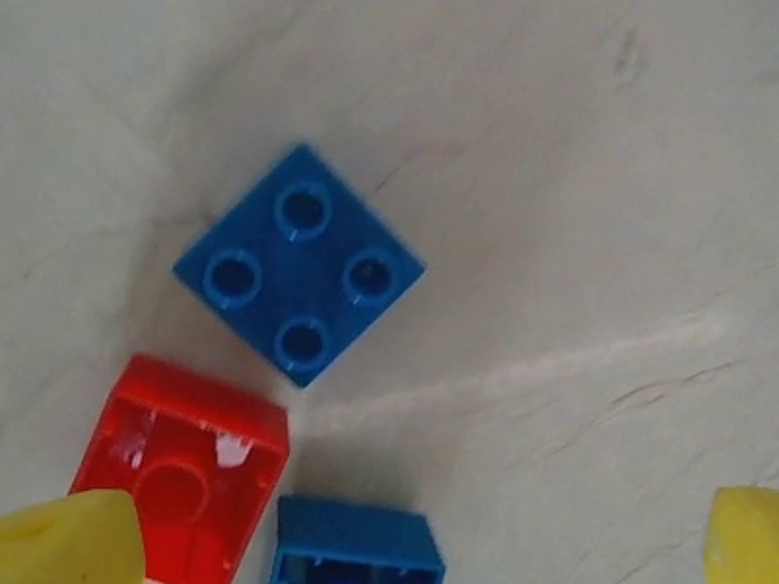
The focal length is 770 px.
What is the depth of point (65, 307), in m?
0.143
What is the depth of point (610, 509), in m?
0.172
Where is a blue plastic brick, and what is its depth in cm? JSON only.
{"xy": [300, 266], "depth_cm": 13.0}
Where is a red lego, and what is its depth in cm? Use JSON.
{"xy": [183, 441], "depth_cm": 12.9}
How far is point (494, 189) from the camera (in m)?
0.155
